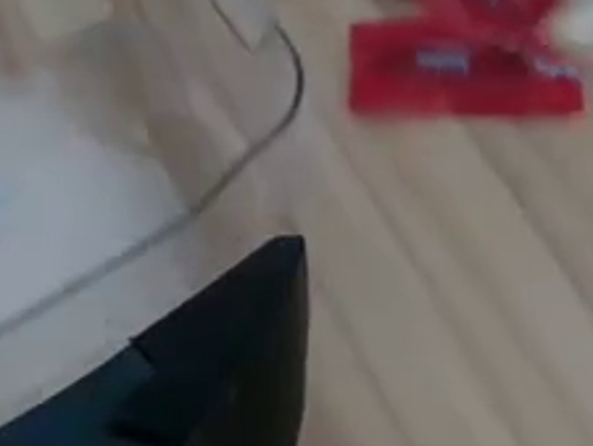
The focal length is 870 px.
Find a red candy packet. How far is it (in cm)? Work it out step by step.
Position in the image: (425, 69)
Opposite edges: (351, 66), (572, 70)
Span in pixels = sqrt((572 - 351)^2 + (70 - 66)^2) = 221 px
Physical span: about 10.7 cm
Distance = focal length * physical span / span in pixels = 870 * 10.7 / 221 = 42.1 cm
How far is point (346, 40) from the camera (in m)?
0.432
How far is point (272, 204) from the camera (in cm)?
38.5
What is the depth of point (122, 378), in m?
0.069
